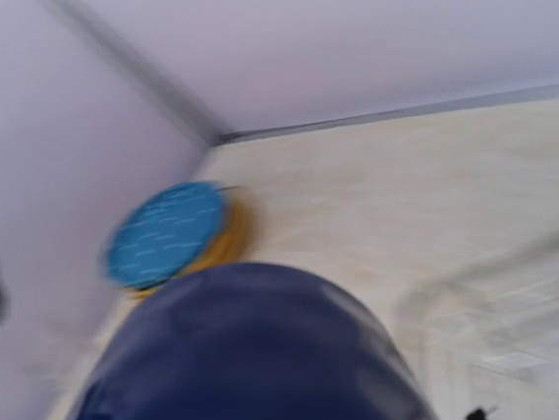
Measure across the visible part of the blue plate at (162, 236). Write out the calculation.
Actual size ≈ 18.7 cm
Opposite edges: (111, 278), (218, 192)
Size in pixels = sqrt((218 - 111)^2 + (278 - 192)^2) = 137 px
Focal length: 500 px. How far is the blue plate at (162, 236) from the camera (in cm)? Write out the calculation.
Depth = focal length * actual size / size in pixels = 500 * 18.7 / 137 = 68.2 cm
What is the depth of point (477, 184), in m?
0.449
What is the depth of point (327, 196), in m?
0.604
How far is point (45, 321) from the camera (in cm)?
77.1
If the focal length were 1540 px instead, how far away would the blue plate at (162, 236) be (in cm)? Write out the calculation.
Depth = focal length * actual size / size in pixels = 1540 * 18.7 / 137 = 210.2 cm
